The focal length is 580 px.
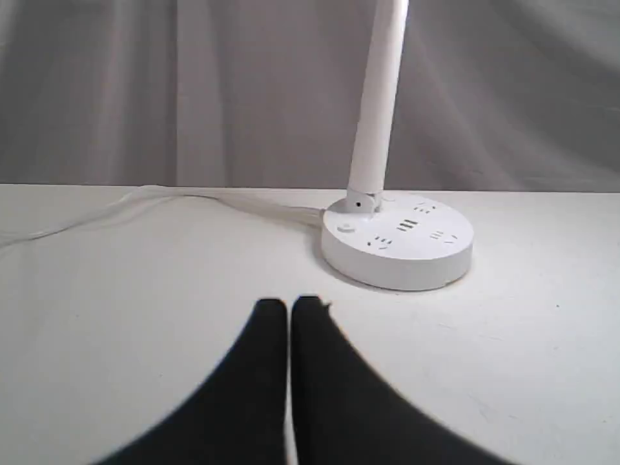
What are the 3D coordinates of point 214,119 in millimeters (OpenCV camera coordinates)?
(-227, -268, 1355)

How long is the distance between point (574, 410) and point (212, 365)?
246mm

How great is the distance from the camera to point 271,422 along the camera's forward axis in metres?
0.073

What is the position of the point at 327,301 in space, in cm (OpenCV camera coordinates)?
(1.5, 5.8, 49.8)

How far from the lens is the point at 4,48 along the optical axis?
1290 millimetres

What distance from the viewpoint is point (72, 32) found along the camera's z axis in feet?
4.179

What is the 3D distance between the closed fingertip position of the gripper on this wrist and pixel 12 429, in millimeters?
316

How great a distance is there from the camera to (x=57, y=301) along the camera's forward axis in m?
0.480

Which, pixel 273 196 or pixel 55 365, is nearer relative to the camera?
pixel 55 365

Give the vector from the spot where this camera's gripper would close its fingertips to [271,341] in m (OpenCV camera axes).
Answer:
(-0.002, -0.005, -0.027)

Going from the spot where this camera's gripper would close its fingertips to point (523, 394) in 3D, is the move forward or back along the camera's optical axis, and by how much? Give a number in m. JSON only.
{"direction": "forward", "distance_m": 0.292}

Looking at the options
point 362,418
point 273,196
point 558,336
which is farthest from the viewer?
point 273,196

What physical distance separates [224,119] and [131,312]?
94.7 centimetres

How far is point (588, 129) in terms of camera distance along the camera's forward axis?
152.5 cm

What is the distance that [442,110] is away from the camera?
1463mm

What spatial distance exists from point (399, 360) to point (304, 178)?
101.6 centimetres

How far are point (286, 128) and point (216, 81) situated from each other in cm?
19.8

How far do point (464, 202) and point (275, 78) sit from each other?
2.498 ft

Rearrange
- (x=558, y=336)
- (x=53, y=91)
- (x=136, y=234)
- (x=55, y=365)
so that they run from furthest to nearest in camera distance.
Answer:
(x=53, y=91) → (x=136, y=234) → (x=558, y=336) → (x=55, y=365)

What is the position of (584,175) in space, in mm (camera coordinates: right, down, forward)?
(720, -150, 1574)

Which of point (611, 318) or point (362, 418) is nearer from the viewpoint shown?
point (362, 418)

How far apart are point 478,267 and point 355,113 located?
87.6 centimetres

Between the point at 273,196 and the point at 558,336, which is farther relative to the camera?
the point at 273,196

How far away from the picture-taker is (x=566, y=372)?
43.6 centimetres

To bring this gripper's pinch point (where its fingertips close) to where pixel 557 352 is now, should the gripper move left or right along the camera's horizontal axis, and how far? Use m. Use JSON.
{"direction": "right", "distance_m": 0.190}

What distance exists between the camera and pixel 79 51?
1289mm

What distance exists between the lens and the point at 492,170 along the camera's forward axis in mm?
1546
